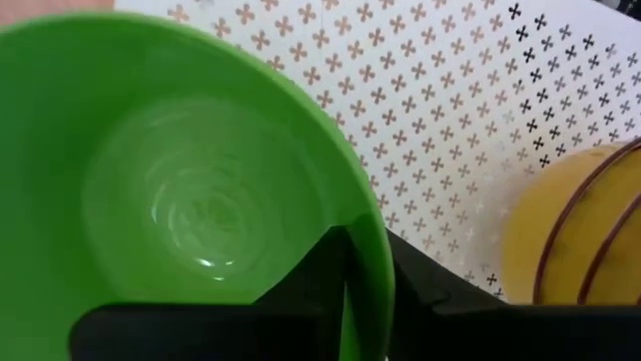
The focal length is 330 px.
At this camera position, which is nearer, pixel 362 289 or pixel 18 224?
pixel 362 289

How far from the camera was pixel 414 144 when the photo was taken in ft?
0.48

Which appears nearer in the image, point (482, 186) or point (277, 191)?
point (277, 191)

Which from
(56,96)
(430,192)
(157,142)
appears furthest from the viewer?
(430,192)

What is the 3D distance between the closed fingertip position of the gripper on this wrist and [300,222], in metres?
0.03

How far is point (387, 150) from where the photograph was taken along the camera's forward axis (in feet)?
0.48

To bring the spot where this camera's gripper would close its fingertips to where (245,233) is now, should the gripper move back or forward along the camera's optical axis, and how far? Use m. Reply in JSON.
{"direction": "forward", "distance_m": 0.028}

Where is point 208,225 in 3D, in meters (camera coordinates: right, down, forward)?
(-0.047, 0.018, 0.134)

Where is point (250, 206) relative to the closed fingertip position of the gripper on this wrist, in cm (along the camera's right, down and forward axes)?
(-4.0, -0.9, 2.5)

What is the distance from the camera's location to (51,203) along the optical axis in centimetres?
11.5

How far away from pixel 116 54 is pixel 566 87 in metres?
0.19

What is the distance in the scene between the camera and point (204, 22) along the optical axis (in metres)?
0.12

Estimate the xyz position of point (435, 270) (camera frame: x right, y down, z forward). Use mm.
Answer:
(25, 20, 72)

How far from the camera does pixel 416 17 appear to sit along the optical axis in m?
0.14

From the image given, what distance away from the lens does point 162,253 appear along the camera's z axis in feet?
0.44

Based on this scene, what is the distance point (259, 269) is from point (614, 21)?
0.21 m

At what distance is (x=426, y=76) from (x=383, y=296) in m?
0.10

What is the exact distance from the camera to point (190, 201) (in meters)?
0.13

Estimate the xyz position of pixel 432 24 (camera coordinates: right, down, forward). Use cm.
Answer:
(4.8, -6.8, 13.9)

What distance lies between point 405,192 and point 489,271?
6.8 centimetres

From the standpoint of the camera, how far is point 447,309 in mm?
56

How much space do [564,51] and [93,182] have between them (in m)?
0.22

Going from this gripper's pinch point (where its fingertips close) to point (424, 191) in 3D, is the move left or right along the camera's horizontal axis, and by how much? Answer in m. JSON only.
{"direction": "right", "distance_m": 0.038}

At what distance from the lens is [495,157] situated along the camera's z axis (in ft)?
0.52

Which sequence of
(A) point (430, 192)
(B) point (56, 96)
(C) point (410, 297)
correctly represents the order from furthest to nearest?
(A) point (430, 192)
(B) point (56, 96)
(C) point (410, 297)

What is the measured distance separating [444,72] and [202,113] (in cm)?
10.4
